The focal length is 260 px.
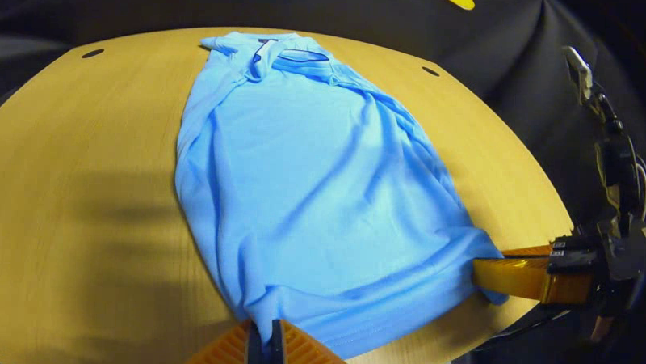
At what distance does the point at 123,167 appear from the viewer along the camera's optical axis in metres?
0.175

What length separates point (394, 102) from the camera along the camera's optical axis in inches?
13.02

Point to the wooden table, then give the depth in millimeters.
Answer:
[59, 236], 115 millimeters

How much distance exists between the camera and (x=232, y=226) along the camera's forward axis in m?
0.163

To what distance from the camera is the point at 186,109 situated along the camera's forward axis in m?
0.237

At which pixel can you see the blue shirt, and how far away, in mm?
[310, 188], 208 mm

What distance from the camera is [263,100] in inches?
10.96

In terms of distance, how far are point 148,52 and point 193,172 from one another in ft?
1.214

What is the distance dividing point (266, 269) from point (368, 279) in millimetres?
69

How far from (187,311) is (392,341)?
0.457 ft

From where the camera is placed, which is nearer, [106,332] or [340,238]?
[106,332]

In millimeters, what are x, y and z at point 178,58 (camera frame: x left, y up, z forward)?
(219, 238, 333)

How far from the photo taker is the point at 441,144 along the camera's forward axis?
0.334 meters

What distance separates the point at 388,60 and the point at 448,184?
1.468 ft

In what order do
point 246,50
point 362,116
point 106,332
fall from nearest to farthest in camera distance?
point 106,332
point 362,116
point 246,50

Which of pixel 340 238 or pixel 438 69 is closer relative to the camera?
pixel 340 238

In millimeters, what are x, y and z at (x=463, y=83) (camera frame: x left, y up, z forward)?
(-505, 396, 754)

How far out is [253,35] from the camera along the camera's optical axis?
457 millimetres

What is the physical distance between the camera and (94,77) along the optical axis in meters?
0.264
